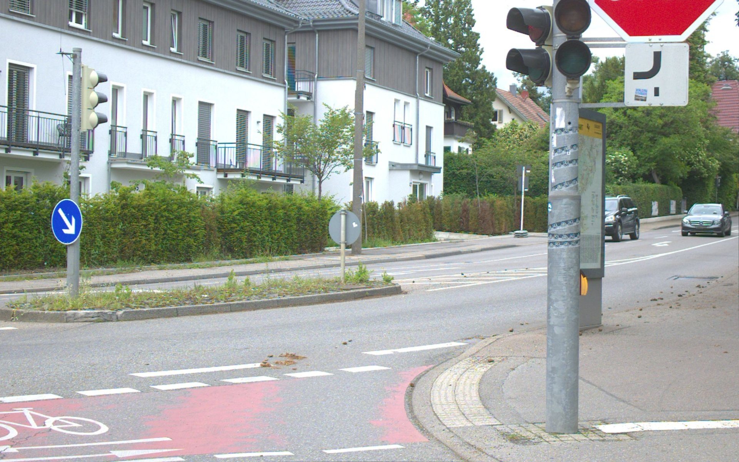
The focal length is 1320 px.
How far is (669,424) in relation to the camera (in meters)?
9.26

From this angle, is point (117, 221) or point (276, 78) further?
point (276, 78)

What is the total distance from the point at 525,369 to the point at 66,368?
428 centimetres

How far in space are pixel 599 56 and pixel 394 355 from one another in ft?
18.5

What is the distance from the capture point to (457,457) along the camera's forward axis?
8310 millimetres

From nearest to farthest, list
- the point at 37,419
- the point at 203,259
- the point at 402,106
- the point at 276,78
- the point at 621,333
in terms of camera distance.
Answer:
the point at 37,419
the point at 621,333
the point at 203,259
the point at 276,78
the point at 402,106

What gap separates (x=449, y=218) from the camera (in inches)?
2267

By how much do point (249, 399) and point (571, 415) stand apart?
2.91m

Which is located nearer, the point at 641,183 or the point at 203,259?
the point at 203,259

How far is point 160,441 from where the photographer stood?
8.73m

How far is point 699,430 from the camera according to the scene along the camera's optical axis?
30.0 feet

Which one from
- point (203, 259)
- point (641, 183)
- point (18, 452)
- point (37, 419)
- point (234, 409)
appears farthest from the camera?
point (641, 183)

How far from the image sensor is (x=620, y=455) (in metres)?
8.41

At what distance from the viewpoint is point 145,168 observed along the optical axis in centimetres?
4310

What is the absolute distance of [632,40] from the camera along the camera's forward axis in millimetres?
8827

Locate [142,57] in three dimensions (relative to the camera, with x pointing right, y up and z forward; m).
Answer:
(-7.49, 5.67, 43.57)

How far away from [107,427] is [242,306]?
30.6 ft

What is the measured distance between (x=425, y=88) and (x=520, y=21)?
5704cm

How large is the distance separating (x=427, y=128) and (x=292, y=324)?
163 ft

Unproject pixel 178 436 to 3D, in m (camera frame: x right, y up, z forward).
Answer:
(-1.28, -1.37, 8.87)

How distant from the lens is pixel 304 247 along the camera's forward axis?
39011 millimetres

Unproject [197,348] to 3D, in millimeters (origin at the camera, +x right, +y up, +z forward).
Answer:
(-1858, -1266, 14248)

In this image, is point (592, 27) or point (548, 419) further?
point (548, 419)
